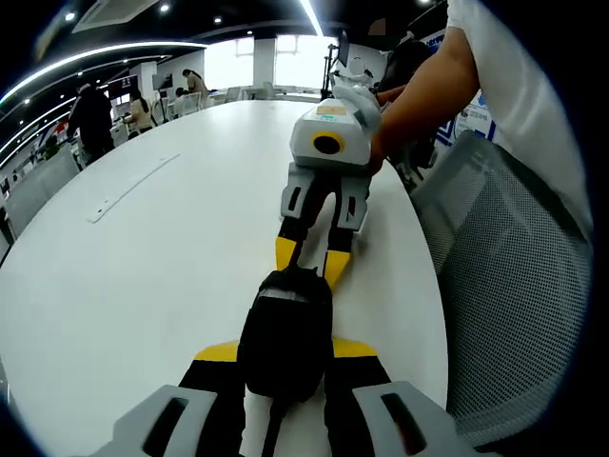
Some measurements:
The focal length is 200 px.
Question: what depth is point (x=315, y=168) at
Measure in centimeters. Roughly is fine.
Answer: Point (x=315, y=168) sits about 20 centimetres away.

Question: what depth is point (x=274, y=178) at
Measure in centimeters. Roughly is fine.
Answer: Point (x=274, y=178) sits about 35 centimetres away.

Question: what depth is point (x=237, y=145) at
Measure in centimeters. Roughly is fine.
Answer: Point (x=237, y=145) sits about 49 centimetres away.

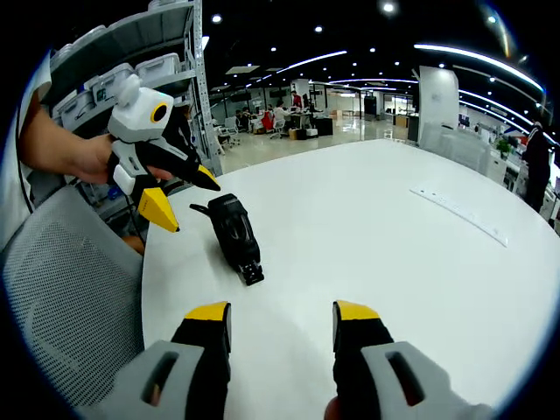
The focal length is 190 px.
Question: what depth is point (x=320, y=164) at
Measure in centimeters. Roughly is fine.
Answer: Point (x=320, y=164) sits about 56 centimetres away.

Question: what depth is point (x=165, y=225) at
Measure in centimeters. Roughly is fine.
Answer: Point (x=165, y=225) sits about 15 centimetres away.

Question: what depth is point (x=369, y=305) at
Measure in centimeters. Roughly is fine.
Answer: Point (x=369, y=305) sits about 17 centimetres away.

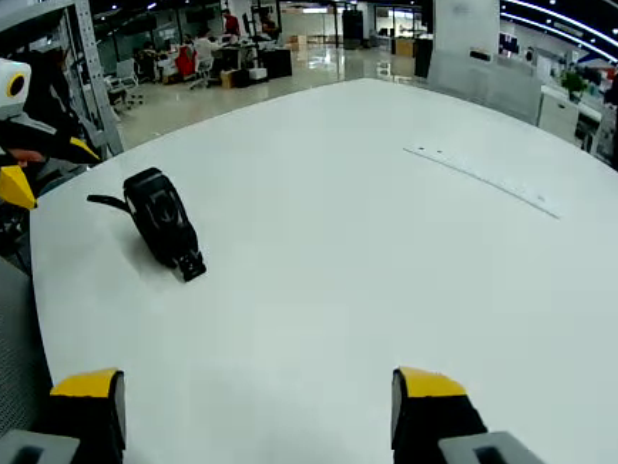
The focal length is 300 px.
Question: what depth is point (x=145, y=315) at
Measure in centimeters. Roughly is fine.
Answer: Point (x=145, y=315) sits about 23 centimetres away.

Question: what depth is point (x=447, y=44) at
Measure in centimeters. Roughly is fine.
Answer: Point (x=447, y=44) sits about 424 centimetres away.

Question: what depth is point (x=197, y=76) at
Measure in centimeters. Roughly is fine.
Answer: Point (x=197, y=76) sits about 420 centimetres away.

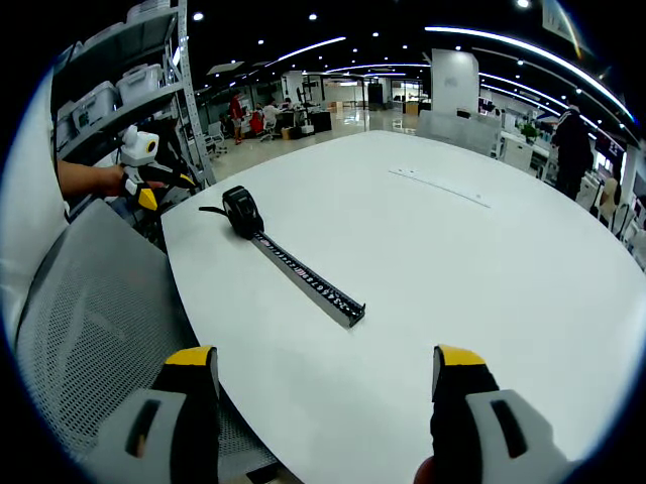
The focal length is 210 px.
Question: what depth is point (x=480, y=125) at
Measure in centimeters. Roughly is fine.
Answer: Point (x=480, y=125) sits about 73 centimetres away.

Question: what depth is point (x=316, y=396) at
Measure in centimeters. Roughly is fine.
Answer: Point (x=316, y=396) sits about 17 centimetres away.

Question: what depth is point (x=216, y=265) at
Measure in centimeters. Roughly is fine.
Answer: Point (x=216, y=265) sits about 32 centimetres away.

